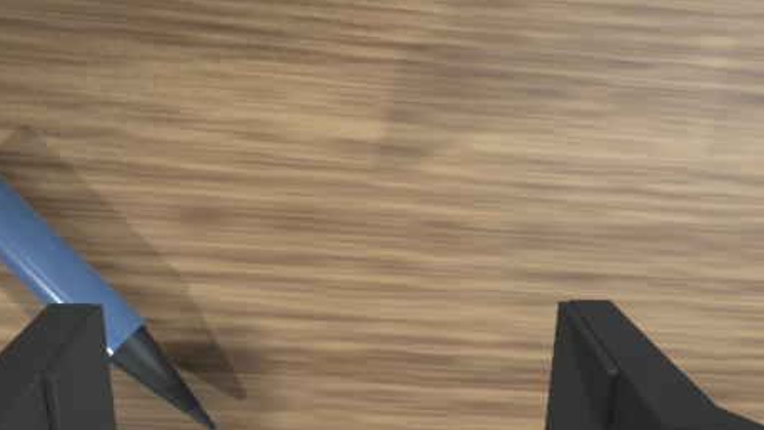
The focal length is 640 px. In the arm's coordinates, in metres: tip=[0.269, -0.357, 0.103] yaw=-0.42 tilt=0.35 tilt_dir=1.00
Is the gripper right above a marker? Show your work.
Marker: at (57, 274)
Spot straight below the gripper: (319, 305)
Offset right in the picture: about -0.059 m
Offset up in the picture: about 0.010 m
Picture right, in the arm's axes = (cos(yaw), sin(yaw)) = (cos(-0.42), sin(-0.42)) = (0.913, -0.408)
Picture up, in the arm's axes = (-sin(yaw), cos(yaw)) = (0.408, 0.913)
Move = offset right * picture right + offset up * picture up = -0.059 * (0.913, -0.408) + 0.010 * (0.408, 0.913) = (-0.050, 0.033) m
New position = tip + move = (0.269, -0.357) + (-0.050, 0.033) = (0.219, -0.324) m
Distance to move = sqrt((-0.050)^2 + 0.033^2) = 0.060 m
Lined up (within 0.02 m)? 0.060 >= 0.02, so no
